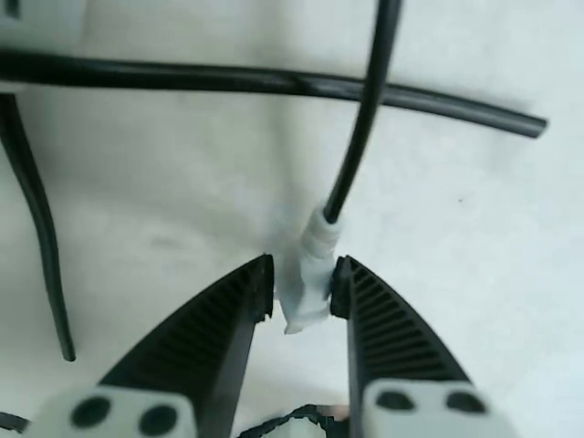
Give me the range from the camera to the spot at pixel (47, 373). In mm, please.

195 millimeters

Give the depth of the spot at pixel (290, 160) relative to the camera. In mm, please.

110 millimeters

Which is at a greater distance from the camera, the spot at pixel (548, 224) or the spot at pixel (72, 290)?

the spot at pixel (72, 290)

i need the depth for the spot at pixel (350, 301)
In mm, please.

110 millimeters

